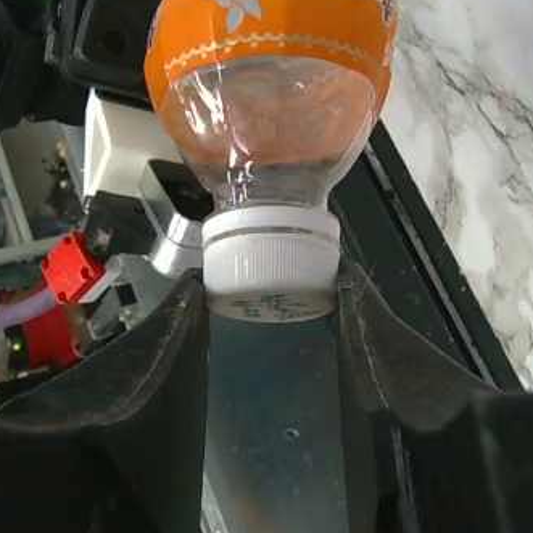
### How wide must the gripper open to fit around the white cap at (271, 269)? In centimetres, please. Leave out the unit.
3

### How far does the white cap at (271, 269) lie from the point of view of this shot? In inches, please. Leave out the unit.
5

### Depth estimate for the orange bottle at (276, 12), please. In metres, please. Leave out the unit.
0.12

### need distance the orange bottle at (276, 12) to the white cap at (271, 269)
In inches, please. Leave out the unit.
2

